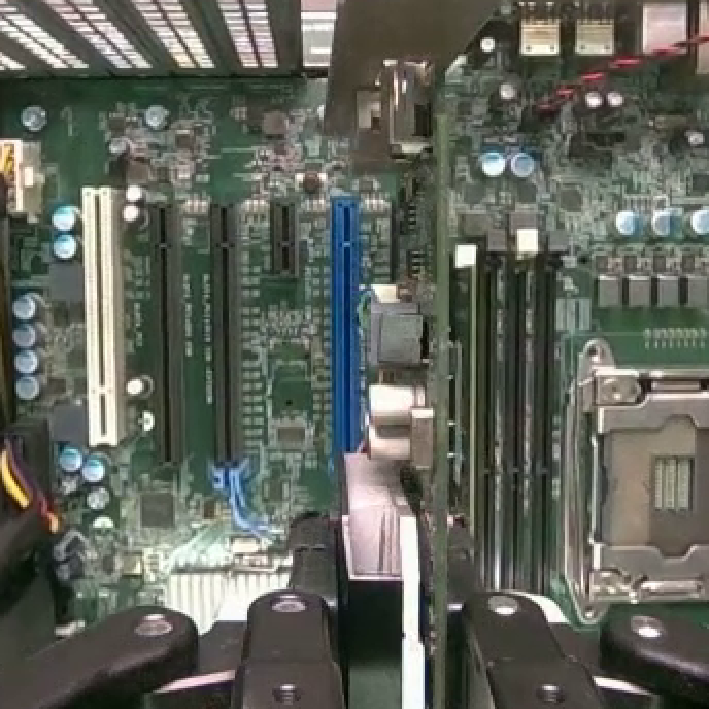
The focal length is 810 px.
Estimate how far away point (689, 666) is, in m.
0.095
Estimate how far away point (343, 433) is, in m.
0.281
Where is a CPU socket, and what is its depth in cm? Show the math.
Pixel: (670, 448)
Edges: (669, 367), (669, 600)
Apparent size = 600 - 367 = 233 px
Physical size ≈ 8.4 cm
Depth = focal length * physical size / apparent size = 810 * 8.4 / 233 = 29.2 cm
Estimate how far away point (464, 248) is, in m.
0.262
